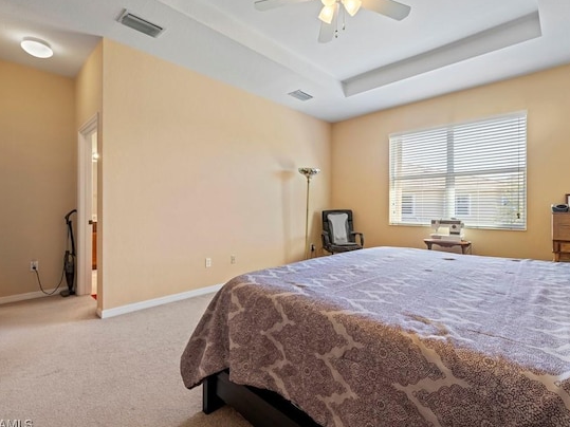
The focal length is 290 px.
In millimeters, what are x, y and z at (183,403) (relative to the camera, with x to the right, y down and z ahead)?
(-555, 1048, 1650)

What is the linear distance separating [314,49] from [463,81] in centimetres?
190

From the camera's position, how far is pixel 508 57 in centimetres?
290

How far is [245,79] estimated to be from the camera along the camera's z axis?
3.65m

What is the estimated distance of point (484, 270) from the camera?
1795mm

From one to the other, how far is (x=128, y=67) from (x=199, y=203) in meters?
1.55

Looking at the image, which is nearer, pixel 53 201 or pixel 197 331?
pixel 197 331

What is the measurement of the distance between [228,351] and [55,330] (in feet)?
6.86

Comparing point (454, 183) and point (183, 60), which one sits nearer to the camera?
point (183, 60)

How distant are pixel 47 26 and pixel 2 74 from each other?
46.4 inches

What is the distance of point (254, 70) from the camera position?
11.1 feet

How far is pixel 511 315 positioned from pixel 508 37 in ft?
9.70

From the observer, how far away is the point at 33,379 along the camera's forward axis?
1.87 m

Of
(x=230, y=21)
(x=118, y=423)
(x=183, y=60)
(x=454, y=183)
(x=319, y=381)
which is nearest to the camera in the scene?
(x=319, y=381)

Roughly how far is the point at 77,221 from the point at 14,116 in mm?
1310

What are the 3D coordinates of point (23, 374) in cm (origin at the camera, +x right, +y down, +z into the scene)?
(-164, 102, 193)

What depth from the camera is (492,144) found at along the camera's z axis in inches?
141

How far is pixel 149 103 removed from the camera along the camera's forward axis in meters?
3.15

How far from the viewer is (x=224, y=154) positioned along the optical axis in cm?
379

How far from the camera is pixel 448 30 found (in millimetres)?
2790

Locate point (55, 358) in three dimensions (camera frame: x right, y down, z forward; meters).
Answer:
(-1.59, 1.01, 2.13)

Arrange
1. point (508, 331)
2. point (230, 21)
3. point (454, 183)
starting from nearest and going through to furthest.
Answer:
1. point (508, 331)
2. point (230, 21)
3. point (454, 183)

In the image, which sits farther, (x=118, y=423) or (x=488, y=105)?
(x=488, y=105)
